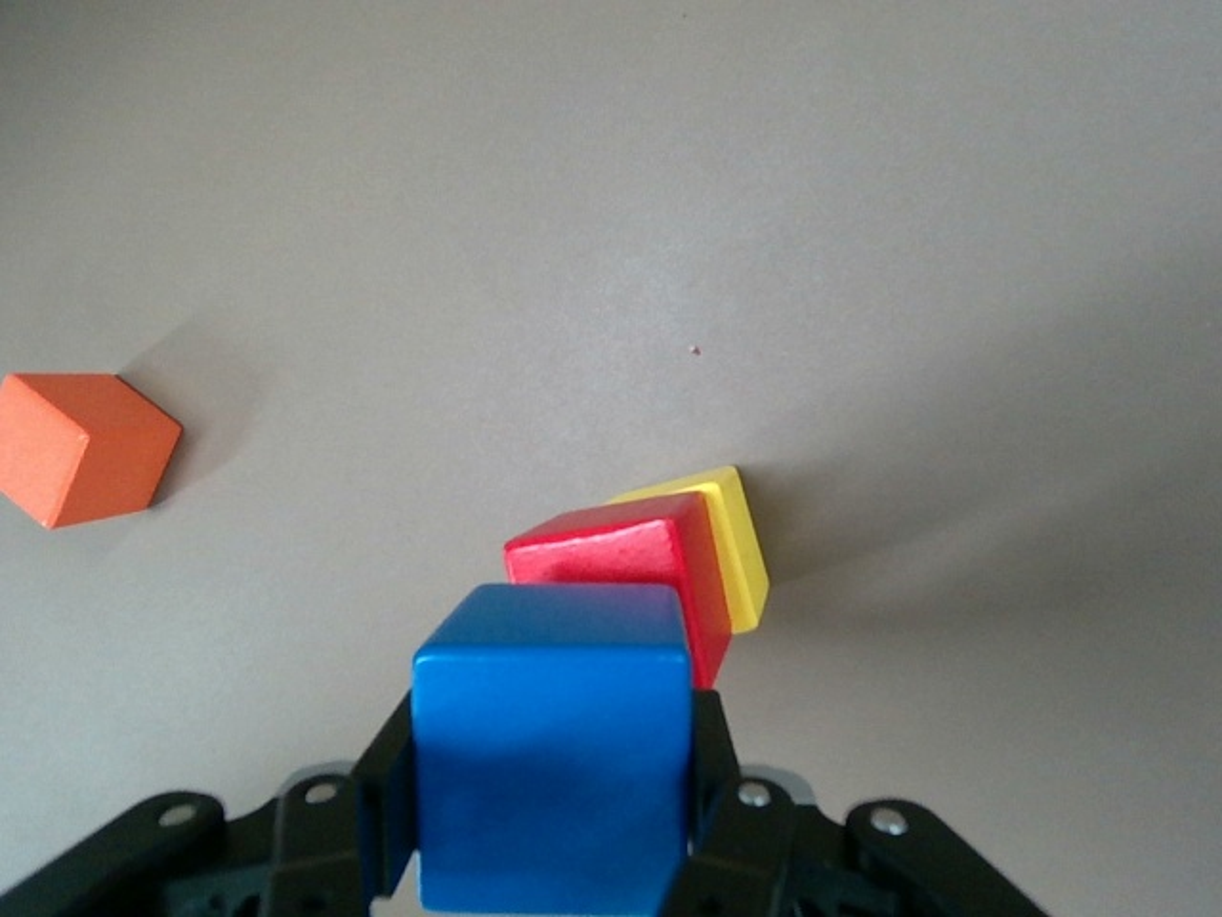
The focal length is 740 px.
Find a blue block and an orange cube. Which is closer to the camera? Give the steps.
Blue block: pixel (548, 688), depth ≈ 12.7 cm
Orange cube: pixel (86, 444), depth ≈ 31.4 cm
Compare the depths: 12.7 < 31.4
Answer: blue block
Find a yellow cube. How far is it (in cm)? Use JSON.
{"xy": [745, 577], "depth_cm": 23.4}
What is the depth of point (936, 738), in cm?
27.1
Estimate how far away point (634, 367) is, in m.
0.29
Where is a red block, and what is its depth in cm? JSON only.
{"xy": [655, 539], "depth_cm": 17.9}
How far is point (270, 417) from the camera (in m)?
0.34
